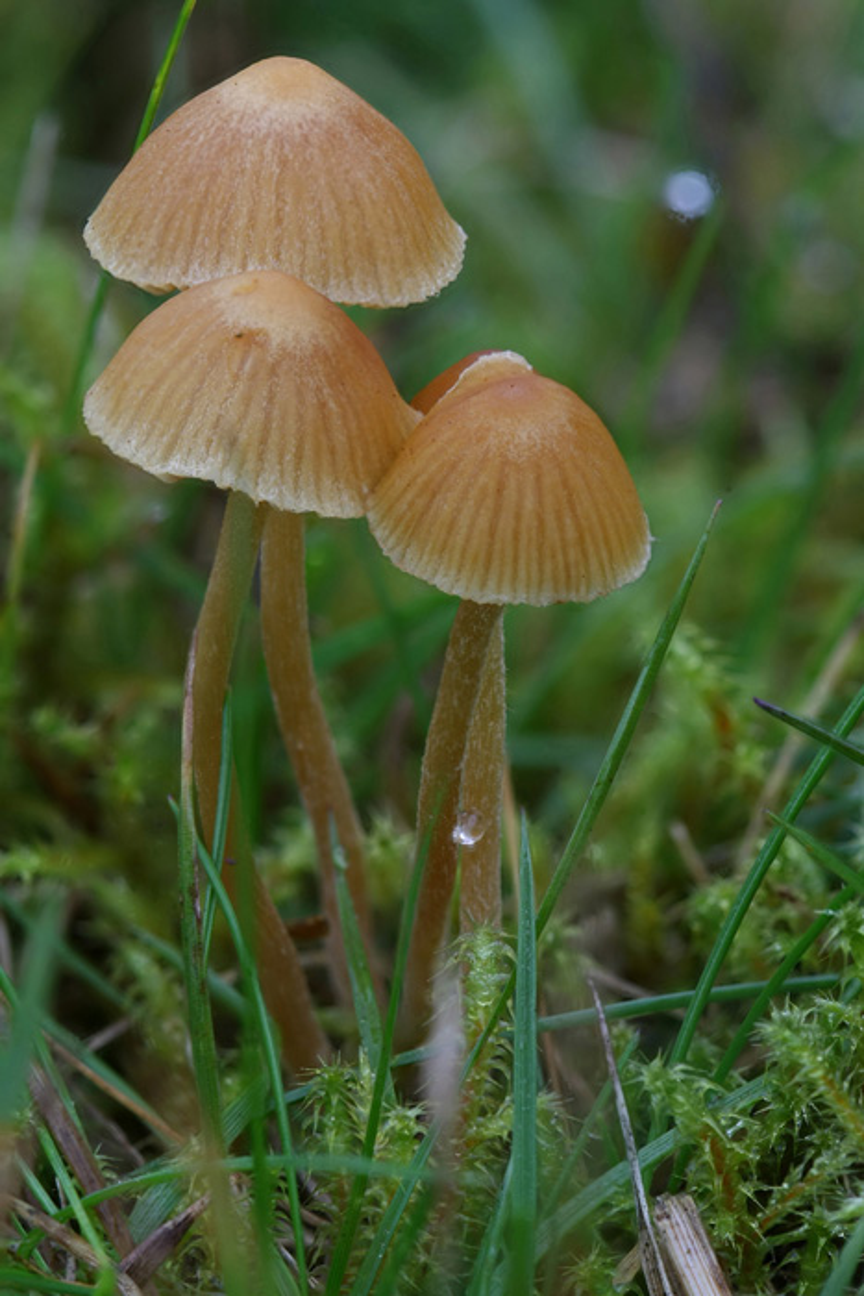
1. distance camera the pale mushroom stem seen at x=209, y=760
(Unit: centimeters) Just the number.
10.7
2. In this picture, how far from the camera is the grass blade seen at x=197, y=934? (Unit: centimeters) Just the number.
9.4
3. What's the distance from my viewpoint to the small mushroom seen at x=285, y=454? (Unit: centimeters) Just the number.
9.3
